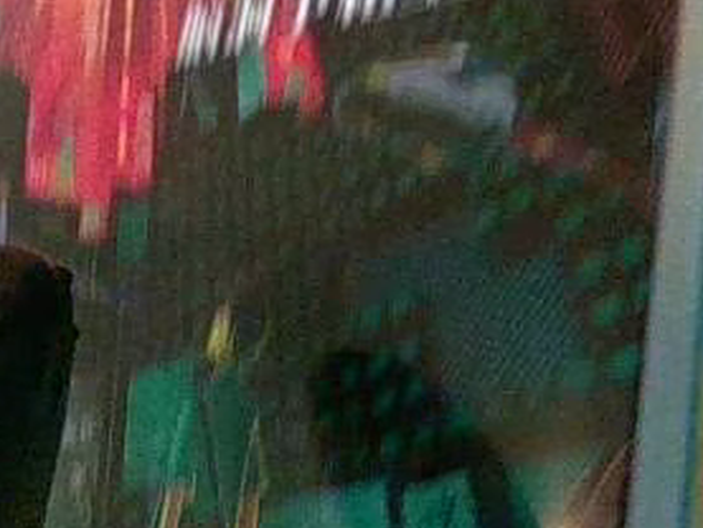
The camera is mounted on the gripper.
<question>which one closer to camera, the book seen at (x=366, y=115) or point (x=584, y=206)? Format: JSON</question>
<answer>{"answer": "point (x=584, y=206)"}</answer>
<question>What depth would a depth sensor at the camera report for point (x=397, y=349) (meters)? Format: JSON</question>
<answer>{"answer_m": 0.105}</answer>
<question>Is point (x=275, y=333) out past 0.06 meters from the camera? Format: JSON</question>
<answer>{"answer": true}</answer>
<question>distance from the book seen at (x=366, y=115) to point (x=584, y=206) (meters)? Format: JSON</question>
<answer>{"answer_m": 0.031}</answer>
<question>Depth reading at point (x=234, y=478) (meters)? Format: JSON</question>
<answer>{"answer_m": 0.114}</answer>
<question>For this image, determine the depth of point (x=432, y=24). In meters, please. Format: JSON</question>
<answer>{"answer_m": 0.111}</answer>
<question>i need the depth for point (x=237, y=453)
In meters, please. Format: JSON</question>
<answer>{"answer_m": 0.115}</answer>
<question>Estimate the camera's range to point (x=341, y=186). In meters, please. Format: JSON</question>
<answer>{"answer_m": 0.116}</answer>
